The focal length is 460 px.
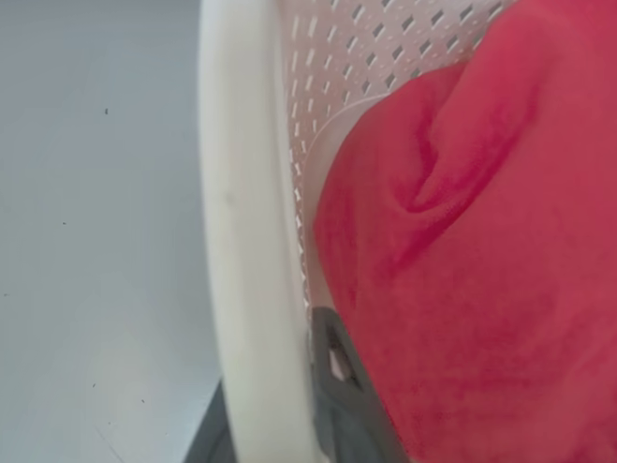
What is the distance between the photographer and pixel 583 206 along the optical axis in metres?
0.15

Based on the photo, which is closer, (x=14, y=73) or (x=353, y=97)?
(x=353, y=97)

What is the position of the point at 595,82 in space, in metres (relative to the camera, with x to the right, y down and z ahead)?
(0.097, -0.051, 0.157)

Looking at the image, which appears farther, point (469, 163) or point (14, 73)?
point (14, 73)

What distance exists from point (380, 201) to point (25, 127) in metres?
0.19

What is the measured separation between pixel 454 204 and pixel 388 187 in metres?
0.02

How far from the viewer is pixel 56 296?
0.731 ft

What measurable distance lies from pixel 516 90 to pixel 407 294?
0.08m

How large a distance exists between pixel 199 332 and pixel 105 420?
0.208ft

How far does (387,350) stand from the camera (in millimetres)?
169

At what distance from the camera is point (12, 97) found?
231 millimetres

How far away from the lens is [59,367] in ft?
0.72

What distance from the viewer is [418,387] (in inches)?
6.53

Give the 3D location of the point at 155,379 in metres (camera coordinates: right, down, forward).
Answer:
(-0.077, 0.073, 0.222)

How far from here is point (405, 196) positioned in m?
0.17

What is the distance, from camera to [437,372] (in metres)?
0.16

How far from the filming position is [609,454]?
15.6 centimetres

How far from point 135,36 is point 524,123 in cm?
19.3

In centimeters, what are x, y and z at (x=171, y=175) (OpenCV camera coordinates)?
(-7.0, -2.9, 23.3)

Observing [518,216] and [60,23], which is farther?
[60,23]

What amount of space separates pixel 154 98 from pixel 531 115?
6.92 inches
